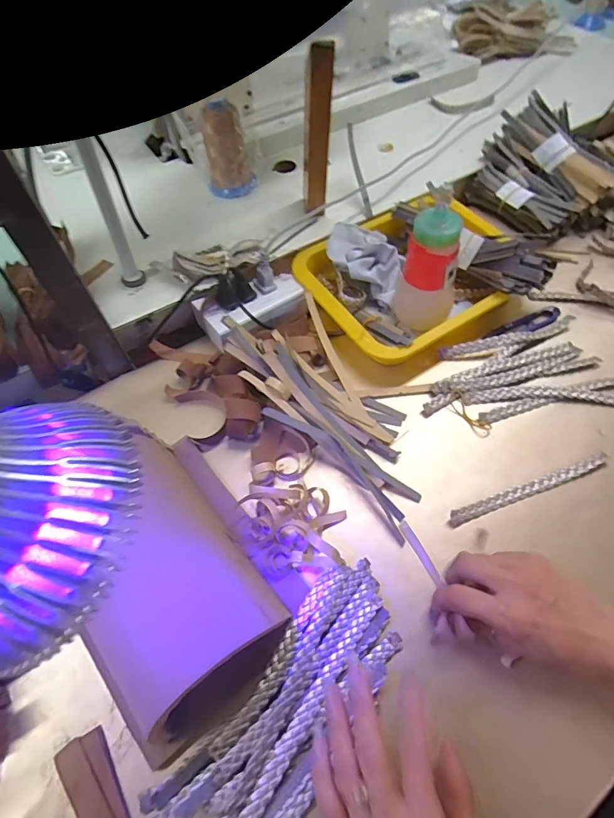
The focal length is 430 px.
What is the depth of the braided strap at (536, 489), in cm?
40.4
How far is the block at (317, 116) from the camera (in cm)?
50.2
